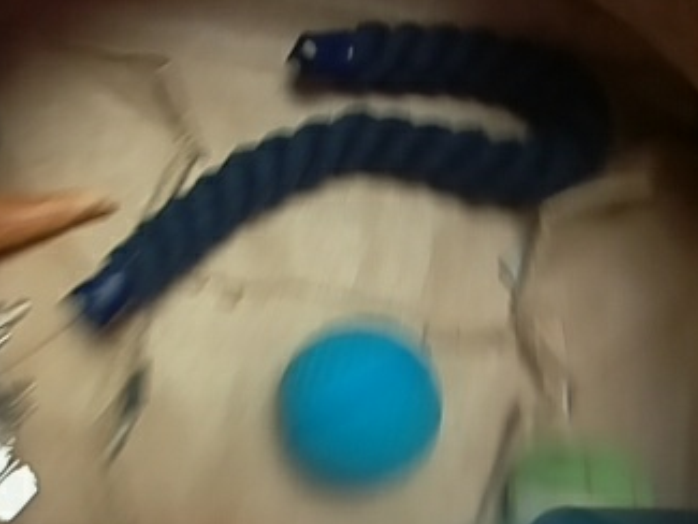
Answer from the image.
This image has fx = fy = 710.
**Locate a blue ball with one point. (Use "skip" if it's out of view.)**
(359, 404)

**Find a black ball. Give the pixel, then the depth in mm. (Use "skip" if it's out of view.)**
skip

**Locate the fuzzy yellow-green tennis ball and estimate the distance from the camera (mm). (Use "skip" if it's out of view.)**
skip

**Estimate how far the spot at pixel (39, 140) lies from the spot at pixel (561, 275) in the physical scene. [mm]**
about 149 millimeters

